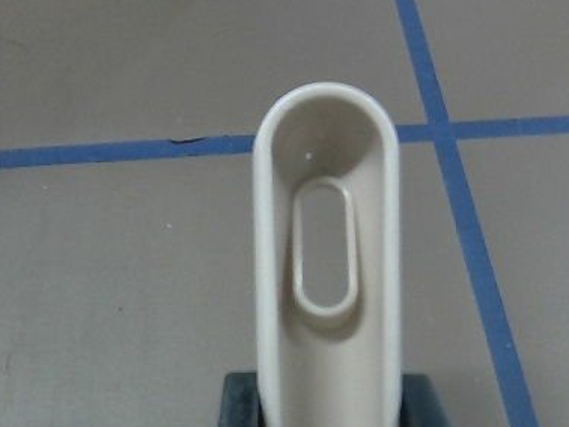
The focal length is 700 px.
real distance the spot at pixel x=173, y=280 to the spot at pixel x=506, y=343:
4.9 in.
the spot at pixel x=506, y=343 camera range:
10.0 in.
the spot at pixel x=71, y=271 distance from viewpoint:
10.5 in.
the spot at pixel x=146, y=327 depth value:
10.0 in.
measured depth of the spot at pixel x=173, y=280:
10.5 in.
